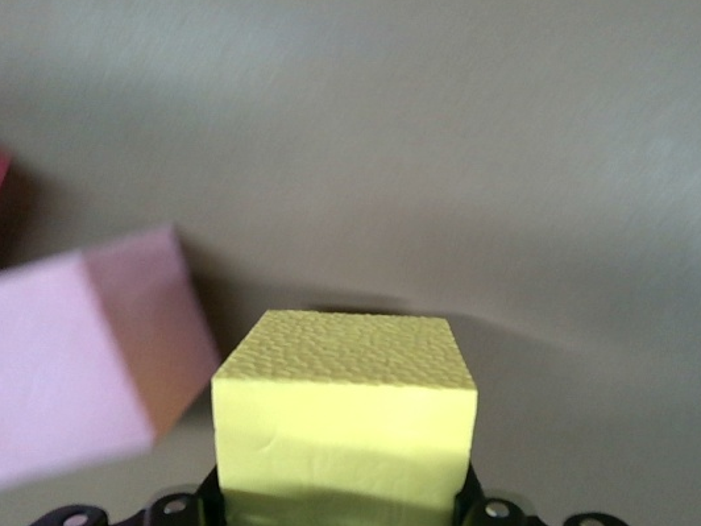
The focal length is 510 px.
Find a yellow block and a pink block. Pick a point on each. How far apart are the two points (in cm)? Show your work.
Yellow block: at (345, 410), depth ~ 11.1 cm
Pink block: at (84, 350), depth ~ 14.6 cm
Offset across the image ~ 7.8 cm
Depth offset = 14.6 - 11.1 = 3.5 cm
Straight-line distance = sqrt(offset across the image**2 + depth offset**2) = sqrt(7.8**2 + 3.5**2) = 8.5 cm
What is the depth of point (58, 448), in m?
0.15
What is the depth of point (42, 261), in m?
0.20
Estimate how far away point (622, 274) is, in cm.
18.8
